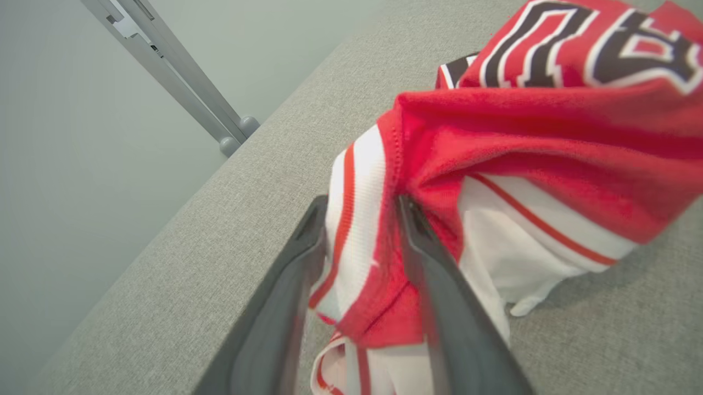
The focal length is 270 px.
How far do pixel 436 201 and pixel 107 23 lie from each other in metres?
0.549

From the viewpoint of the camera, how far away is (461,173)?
0.099 metres

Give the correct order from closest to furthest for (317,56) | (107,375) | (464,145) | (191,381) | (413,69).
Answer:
1. (464,145)
2. (191,381)
3. (107,375)
4. (413,69)
5. (317,56)

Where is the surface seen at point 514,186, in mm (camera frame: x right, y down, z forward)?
(57, -1, 93)

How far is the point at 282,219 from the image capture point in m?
0.216

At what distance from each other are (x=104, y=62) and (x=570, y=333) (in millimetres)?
610

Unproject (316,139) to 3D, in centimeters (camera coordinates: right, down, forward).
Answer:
(-3.4, -5.0, 26.5)

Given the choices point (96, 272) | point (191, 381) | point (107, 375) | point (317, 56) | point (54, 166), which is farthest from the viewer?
point (317, 56)

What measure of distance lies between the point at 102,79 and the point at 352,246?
52.2 centimetres

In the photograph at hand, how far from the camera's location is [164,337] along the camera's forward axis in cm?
18.8

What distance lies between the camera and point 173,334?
187 millimetres

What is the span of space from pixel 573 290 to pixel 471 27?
0.954 feet

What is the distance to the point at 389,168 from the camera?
100 mm

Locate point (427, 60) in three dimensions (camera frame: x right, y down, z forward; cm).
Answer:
(8.1, -13.8, 28.4)

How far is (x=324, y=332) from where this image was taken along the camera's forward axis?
0.155 metres

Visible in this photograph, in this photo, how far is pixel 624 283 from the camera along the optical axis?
0.422 feet

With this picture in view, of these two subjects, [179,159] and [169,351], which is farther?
[179,159]

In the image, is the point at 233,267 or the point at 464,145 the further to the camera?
the point at 233,267

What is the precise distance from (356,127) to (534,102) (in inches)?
7.29

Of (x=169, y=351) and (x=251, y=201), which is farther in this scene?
(x=251, y=201)

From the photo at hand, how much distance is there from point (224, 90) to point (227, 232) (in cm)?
42.7

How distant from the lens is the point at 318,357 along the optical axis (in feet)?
0.475

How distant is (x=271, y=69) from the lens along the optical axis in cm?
61.5
